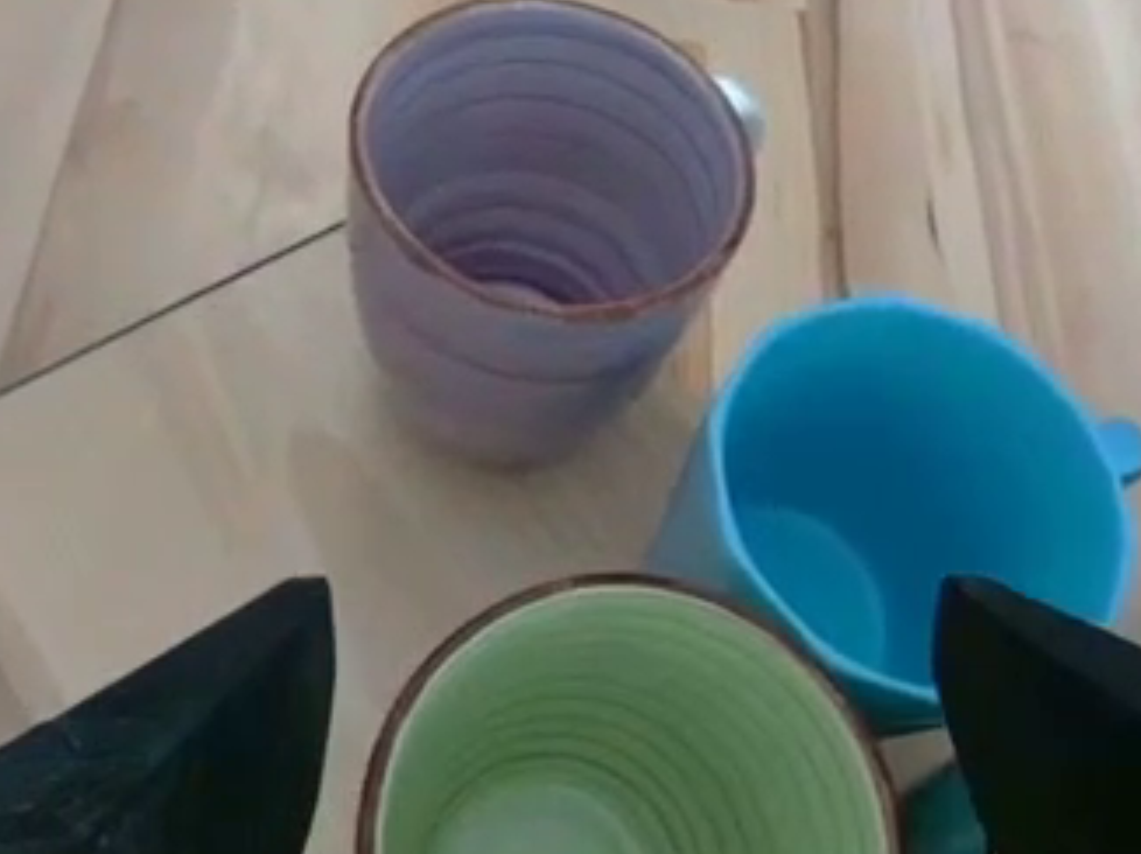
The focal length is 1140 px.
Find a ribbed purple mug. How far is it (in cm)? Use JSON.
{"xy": [544, 134], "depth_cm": 28.7}
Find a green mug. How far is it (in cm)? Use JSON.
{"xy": [631, 834], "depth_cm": 27.5}
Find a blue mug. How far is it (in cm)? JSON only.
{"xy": [904, 463], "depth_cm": 28.1}
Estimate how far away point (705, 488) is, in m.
0.225
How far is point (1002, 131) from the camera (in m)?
0.474
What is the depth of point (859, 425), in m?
0.279
